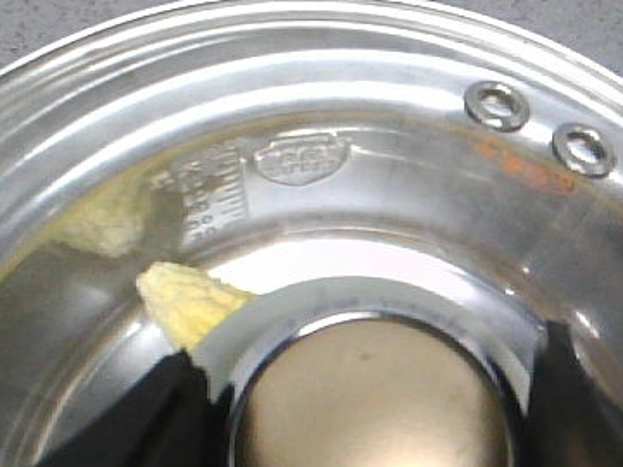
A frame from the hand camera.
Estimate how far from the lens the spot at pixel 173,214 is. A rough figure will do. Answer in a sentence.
In camera coordinates, the spot at pixel 173,214 has a depth of 24cm.

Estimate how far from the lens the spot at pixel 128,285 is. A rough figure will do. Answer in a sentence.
In camera coordinates, the spot at pixel 128,285 has a depth of 24cm.

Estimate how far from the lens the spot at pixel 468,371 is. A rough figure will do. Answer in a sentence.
In camera coordinates, the spot at pixel 468,371 has a depth of 11cm.

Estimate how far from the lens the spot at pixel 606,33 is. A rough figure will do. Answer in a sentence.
In camera coordinates, the spot at pixel 606,33 has a depth of 39cm.

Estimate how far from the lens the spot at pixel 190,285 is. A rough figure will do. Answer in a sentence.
In camera coordinates, the spot at pixel 190,285 has a depth of 25cm.

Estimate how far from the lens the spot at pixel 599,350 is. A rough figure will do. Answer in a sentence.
In camera coordinates, the spot at pixel 599,350 has a depth of 23cm.

